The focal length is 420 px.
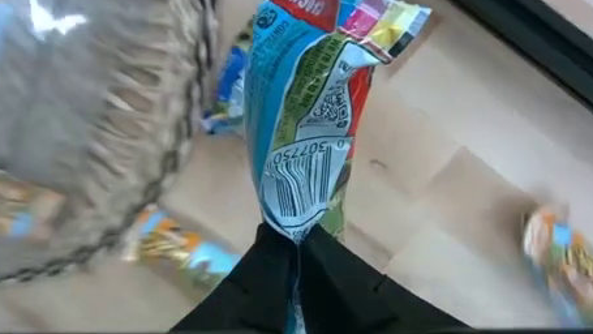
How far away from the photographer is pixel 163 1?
250mm

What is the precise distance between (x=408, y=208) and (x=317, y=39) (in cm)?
17.9

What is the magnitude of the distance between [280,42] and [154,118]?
0.186 m

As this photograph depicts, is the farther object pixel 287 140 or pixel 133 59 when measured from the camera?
pixel 133 59

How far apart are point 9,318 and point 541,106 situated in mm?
386

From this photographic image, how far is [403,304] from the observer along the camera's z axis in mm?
66

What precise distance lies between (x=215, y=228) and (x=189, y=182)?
3.5cm

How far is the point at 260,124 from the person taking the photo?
0.097 m

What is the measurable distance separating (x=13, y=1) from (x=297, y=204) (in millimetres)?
271

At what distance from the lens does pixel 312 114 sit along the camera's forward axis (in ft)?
0.312

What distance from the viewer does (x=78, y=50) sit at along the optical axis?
26.0 cm

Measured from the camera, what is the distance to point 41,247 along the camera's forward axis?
0.287m

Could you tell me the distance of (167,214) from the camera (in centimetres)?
27.5

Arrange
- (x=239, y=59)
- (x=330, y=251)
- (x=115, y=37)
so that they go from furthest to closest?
1. (x=115, y=37)
2. (x=239, y=59)
3. (x=330, y=251)

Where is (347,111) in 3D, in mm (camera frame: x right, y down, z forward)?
(11, -12, 96)

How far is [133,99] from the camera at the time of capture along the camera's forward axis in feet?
0.857

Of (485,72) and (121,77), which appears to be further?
(121,77)

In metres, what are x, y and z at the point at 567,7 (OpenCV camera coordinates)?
(0.132, -0.078, 0.220)

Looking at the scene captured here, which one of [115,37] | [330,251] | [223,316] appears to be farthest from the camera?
[115,37]

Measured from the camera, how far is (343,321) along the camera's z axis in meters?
0.069

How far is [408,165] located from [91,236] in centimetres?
21.2

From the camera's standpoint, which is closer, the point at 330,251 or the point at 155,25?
the point at 330,251

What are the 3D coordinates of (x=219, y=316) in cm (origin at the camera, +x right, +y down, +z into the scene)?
(-1.1, 2.2, 6.1)
